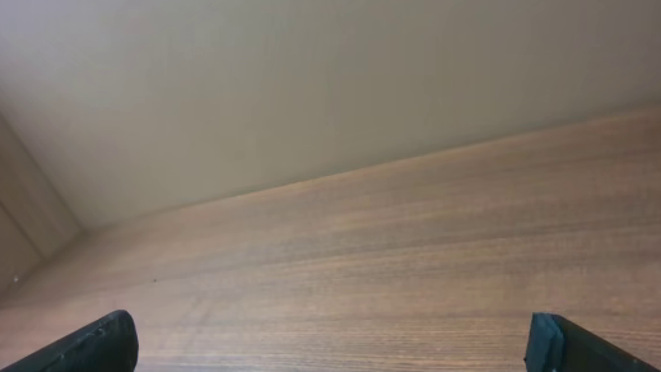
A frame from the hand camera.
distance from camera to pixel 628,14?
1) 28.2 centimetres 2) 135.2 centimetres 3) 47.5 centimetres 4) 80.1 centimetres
3
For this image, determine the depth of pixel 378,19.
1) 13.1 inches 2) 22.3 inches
2
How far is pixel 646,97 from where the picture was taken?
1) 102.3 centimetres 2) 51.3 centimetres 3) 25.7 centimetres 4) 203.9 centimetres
2
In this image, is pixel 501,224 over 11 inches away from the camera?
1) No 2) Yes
2
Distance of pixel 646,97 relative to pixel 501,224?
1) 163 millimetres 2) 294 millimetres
2
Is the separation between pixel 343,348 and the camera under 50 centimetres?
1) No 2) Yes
2
